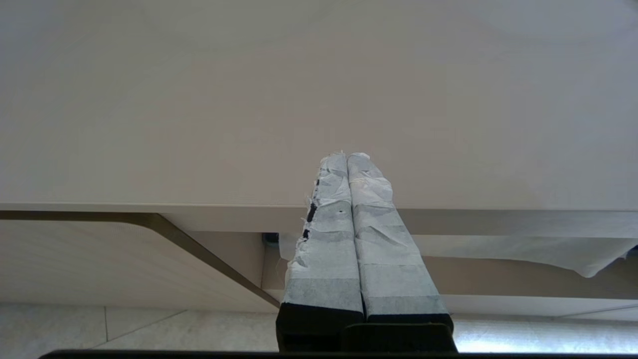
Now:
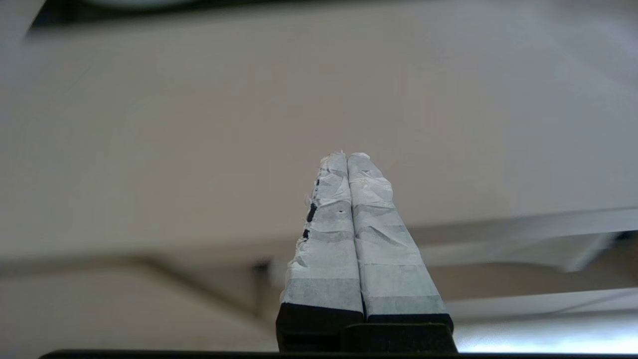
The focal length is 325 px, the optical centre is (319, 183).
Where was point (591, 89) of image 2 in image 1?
out of view
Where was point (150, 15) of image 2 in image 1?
out of view
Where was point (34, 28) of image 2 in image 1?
out of view
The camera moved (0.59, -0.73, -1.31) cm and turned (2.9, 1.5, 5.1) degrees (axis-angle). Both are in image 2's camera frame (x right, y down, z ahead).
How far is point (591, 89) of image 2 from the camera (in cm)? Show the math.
Match in image 1: out of view, so can't triangulate
Estimated depth ≈ 30.1 cm
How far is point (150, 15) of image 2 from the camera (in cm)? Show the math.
Match in image 1: out of view, so can't triangulate
Estimated depth ≈ 39.1 cm
